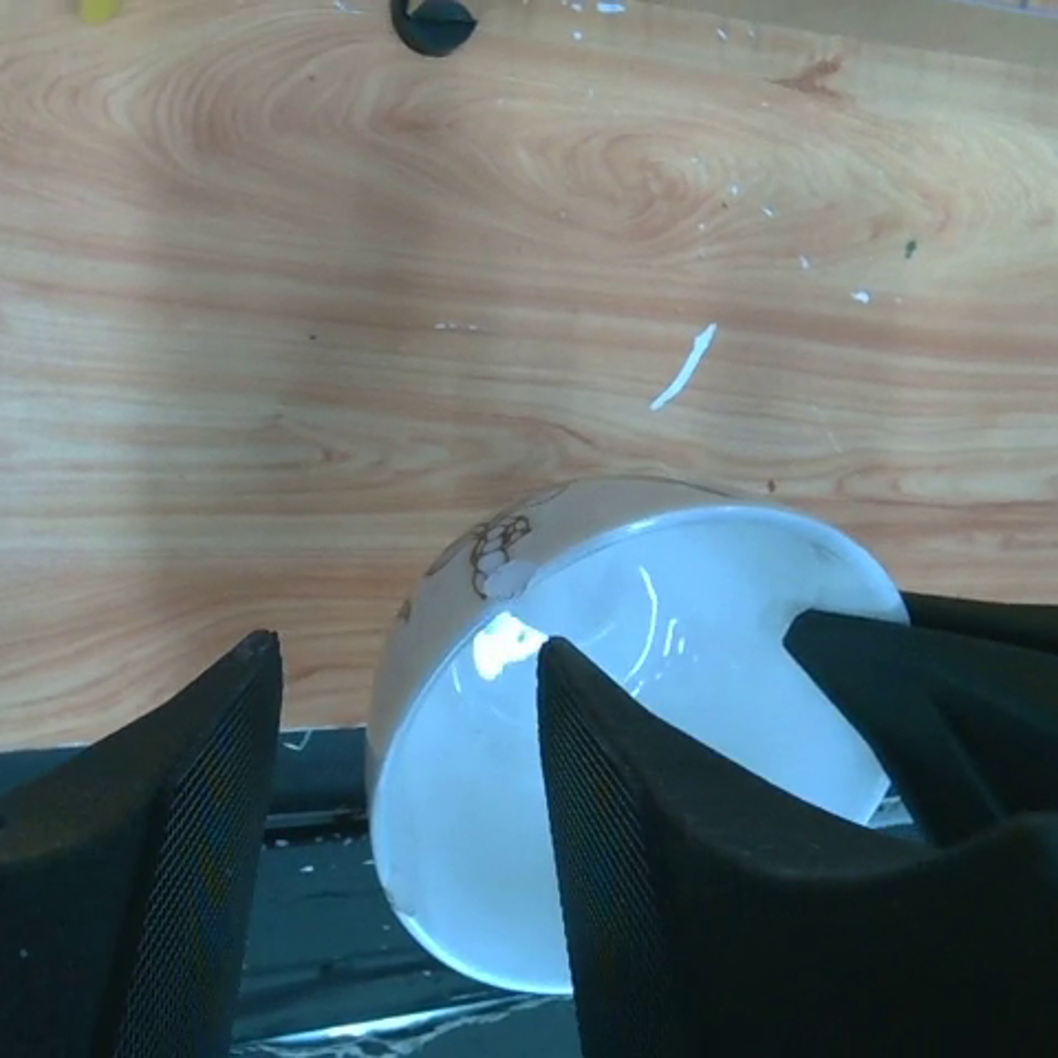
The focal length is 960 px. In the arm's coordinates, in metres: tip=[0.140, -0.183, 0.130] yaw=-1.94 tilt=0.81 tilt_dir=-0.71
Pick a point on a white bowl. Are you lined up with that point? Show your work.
White bowl: at (668, 571)
Going straight down, the gripper lands at: (262, 553)
Error right in the image ≈ 0.080 m
Error up in the image ≈ 0.004 m
Image right, in the arm's axes = (cos(yaw), sin(yaw)) = (cos(-1.94), sin(-1.94)) = (-0.361, -0.933)
Image up, in the arm's axes = (-sin(yaw), cos(yaw)) = (0.933, -0.361)
Move = error right × image right + error up × image up = 0.080 × (-0.361, -0.933) + 0.004 × (0.933, -0.361) = (-0.025, -0.076) m
Goal = tip + move = (0.140, -0.183) + (-0.025, -0.076) = (0.115, -0.259) m
Distance to move = √((-0.025)² + (-0.076)²) = 0.080 m
Lined up (within 0.02 m)? 0.080 ≥ 0.02, so no
